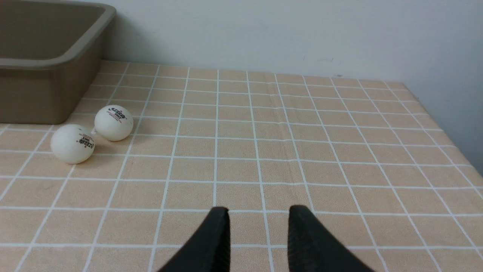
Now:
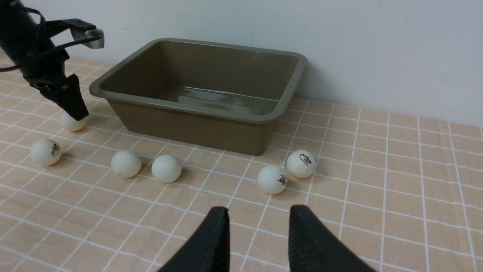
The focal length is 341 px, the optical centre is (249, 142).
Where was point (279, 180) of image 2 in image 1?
[79, 141]
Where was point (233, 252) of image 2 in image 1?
[10, 244]
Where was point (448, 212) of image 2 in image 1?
[280, 149]
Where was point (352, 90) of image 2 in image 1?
[177, 48]
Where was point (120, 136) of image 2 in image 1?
out of view
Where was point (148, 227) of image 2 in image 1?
out of view
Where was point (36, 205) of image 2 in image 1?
out of view
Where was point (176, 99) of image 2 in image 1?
out of view
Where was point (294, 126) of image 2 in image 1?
[110, 89]
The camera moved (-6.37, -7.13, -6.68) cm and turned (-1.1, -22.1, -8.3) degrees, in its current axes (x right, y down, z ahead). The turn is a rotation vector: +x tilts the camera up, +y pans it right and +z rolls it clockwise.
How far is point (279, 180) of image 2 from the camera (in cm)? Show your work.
In image 1: (79, 141)
Lens distortion: small
With the camera's turn undone = (79, 141) rotated by (1.1, 22.1, 8.3) degrees = (224, 122)
Parallax in y = 122 − 180 = -58 px
Pixels from centre = 122 − 142 = -20 px
Depth = (focal length × move down − pixels from centre × move ahead) ÷ parallax = (341 × (-7.13) − (-20) × (-6.68)) ÷ (-58) = (-2431.33 − 133.6) ÷ (-58) = -2564.93 ÷ (-58) = 44.2 cm
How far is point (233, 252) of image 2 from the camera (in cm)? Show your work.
In image 1: (10, 244)
Lens distortion: small
With the camera's turn undone = (10, 244) rotated by (1.1, 22.1, 8.3) degrees = (162, 200)
Parallax in x = 162 − 233 = -71 px
Pixels from centre = 162 − 249 = -87 px
Depth = (focal length × move right − pixels from centre × move ahead) ÷ parallax = (341 × (-6.37) − (-87) × (-6.68)) ÷ (-71) = (-2172.17 − 581.16) ÷ (-71) = -2753.33 ÷ (-71) = 38.8 cm
